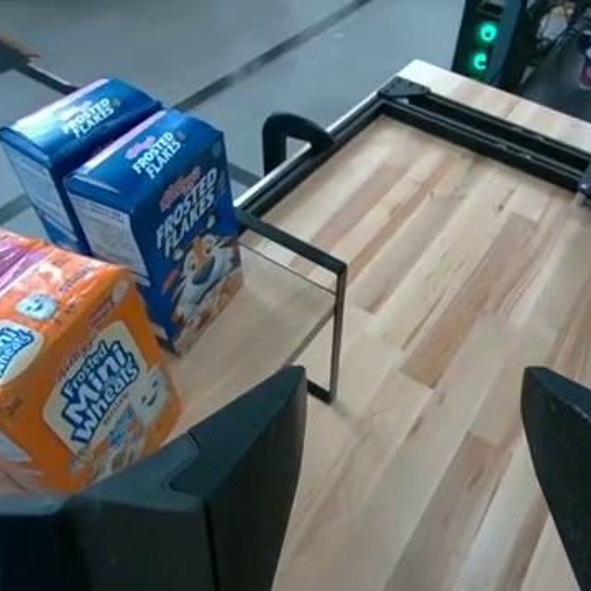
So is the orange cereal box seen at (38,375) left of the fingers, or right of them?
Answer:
Left!
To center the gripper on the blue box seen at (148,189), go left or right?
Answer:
Easy: left.
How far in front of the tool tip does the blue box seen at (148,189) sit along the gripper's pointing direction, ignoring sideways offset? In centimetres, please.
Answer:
15.2 centimetres along the approach axis.
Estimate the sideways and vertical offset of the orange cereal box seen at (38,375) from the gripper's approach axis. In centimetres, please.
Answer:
Shift 12.9 centimetres left and 3.4 centimetres down.
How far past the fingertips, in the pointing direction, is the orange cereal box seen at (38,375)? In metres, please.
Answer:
Looks like 0.071 metres.
